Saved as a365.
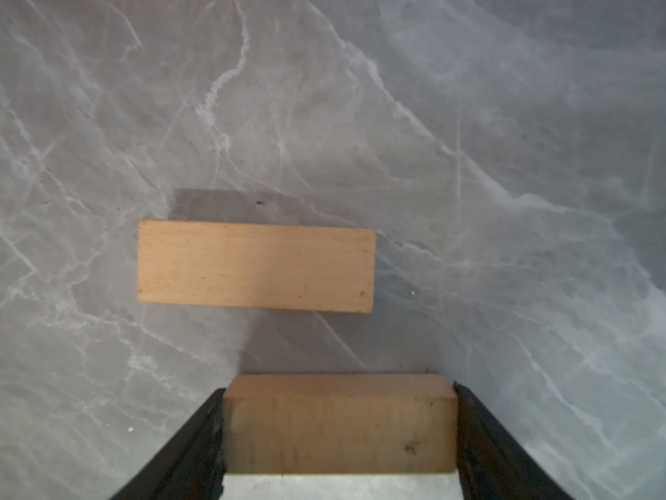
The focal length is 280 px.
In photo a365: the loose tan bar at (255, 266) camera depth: 89 mm
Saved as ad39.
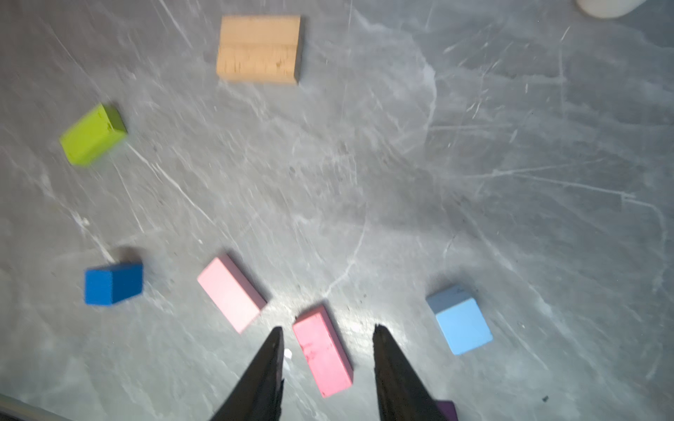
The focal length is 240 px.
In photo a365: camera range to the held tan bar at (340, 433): 88 mm
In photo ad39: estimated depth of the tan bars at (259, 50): 210 mm
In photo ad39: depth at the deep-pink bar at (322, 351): 198 mm
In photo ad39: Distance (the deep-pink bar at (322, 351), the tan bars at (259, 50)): 251 mm
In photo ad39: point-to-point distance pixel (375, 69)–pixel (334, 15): 62 mm
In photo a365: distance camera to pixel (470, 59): 97 mm
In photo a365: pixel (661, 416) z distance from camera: 101 mm
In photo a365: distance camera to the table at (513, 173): 99 mm
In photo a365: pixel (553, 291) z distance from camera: 100 mm
